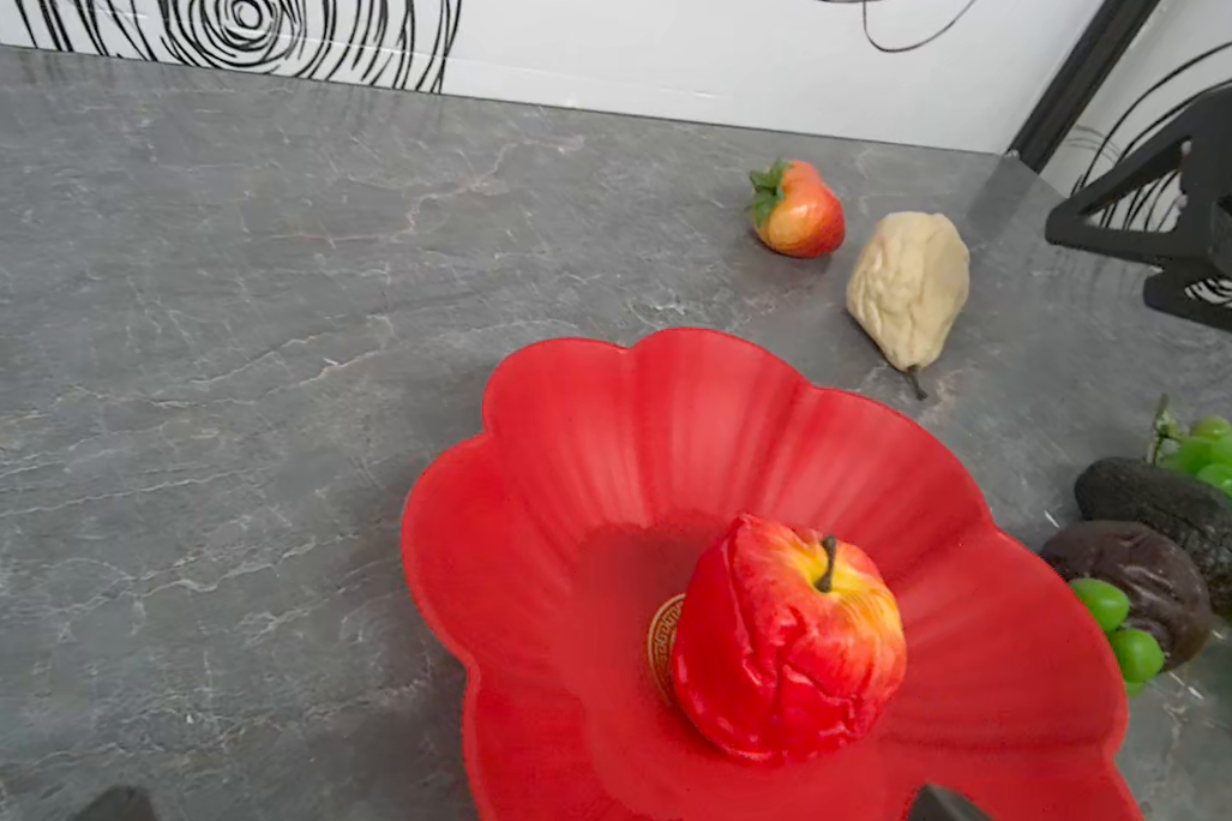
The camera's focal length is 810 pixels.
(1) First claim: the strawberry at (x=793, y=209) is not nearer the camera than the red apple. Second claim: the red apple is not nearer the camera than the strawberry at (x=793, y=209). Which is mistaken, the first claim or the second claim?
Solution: the second claim
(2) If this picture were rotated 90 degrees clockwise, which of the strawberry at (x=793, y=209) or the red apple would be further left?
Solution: the red apple
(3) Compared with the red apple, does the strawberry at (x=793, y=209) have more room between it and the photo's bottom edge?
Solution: yes
